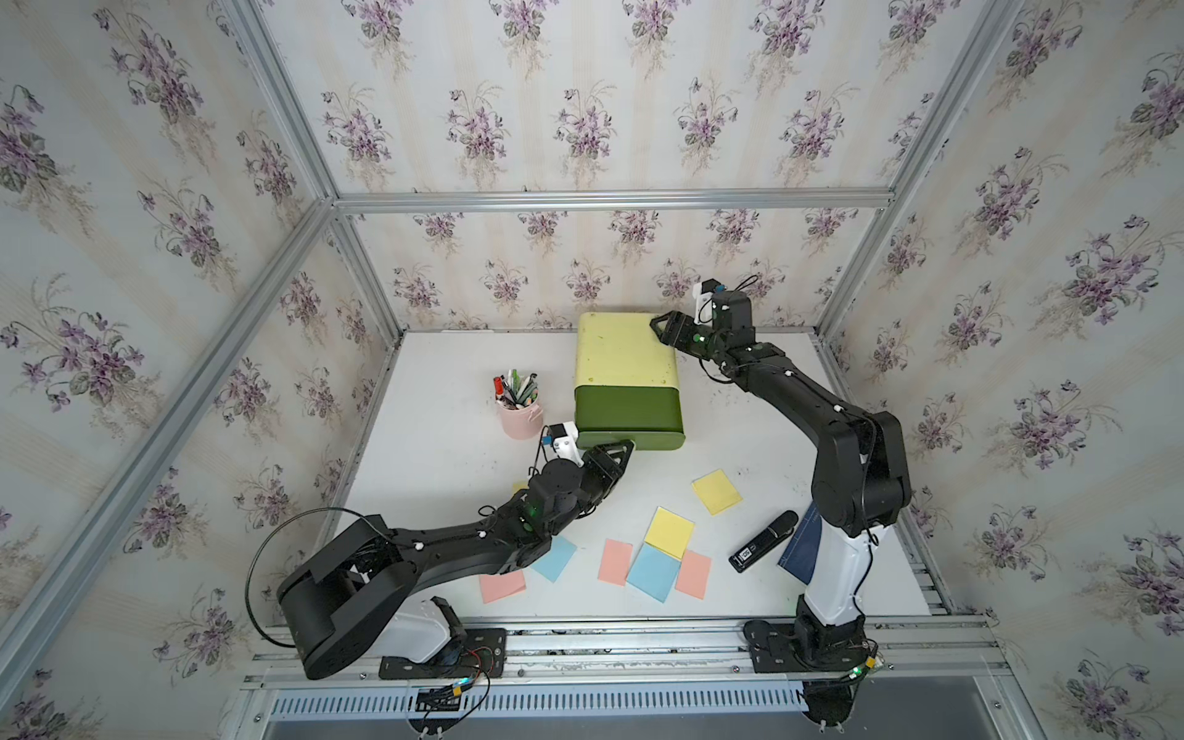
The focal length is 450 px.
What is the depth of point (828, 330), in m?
1.246
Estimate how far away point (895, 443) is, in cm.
52.6
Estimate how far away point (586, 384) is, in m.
0.841
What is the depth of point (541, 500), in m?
0.607
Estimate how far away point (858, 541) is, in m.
0.554
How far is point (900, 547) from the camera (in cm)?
86.9
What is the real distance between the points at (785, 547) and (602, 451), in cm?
42.7
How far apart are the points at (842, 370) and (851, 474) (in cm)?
79.7
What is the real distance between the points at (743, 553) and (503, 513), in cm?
45.9
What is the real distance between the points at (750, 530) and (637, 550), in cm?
22.9
